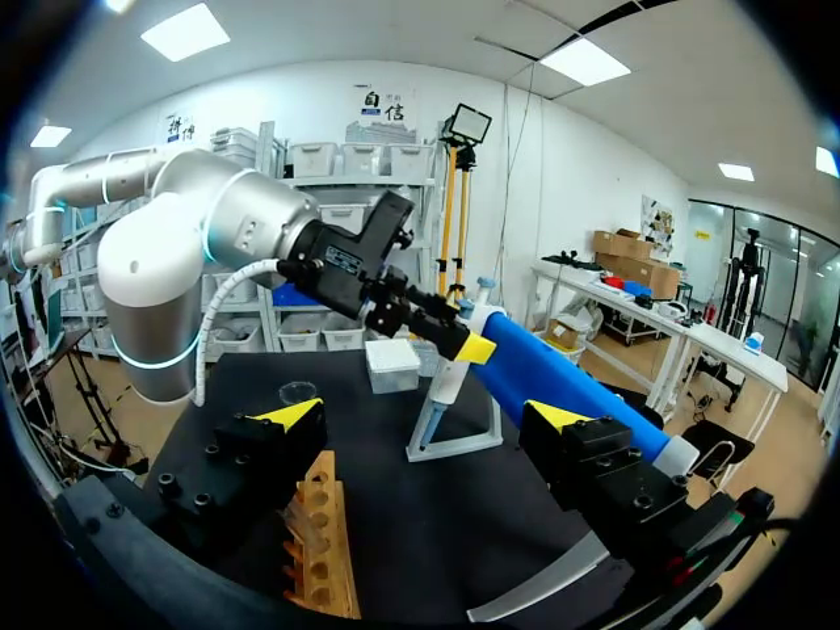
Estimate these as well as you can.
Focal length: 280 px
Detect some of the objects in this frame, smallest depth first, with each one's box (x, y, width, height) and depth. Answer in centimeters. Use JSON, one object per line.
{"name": "blue cylinder", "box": [471, 312, 198, 149], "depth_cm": 21.8}
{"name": "white storage bin", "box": [365, 340, 55, 54], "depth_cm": 55.9}
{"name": "white storage bin", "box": [411, 339, 29, 39], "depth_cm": 67.6}
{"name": "white storage bin", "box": [210, 127, 47, 27], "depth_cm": 124.0}
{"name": "white storage bin", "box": [214, 147, 42, 21], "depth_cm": 139.9}
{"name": "white storage bin", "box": [291, 143, 46, 34], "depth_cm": 146.4}
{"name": "metal shelf", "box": [280, 175, 154, 13], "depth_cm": 154.2}
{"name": "white storage bin", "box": [343, 143, 43, 32], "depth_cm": 157.5}
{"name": "white storage bin", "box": [320, 203, 46, 31], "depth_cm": 157.9}
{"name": "white storage bin", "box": [390, 144, 43, 36], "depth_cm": 164.1}
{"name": "white storage bin", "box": [215, 274, 42, 29], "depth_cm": 166.0}
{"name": "white storage bin", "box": [322, 312, 42, 40], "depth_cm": 184.1}
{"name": "white storage bin", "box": [278, 314, 45, 39], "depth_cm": 190.5}
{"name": "cardboard box", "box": [596, 253, 84, 46], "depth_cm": 217.2}
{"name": "cardboard box", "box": [593, 230, 61, 30], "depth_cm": 251.0}

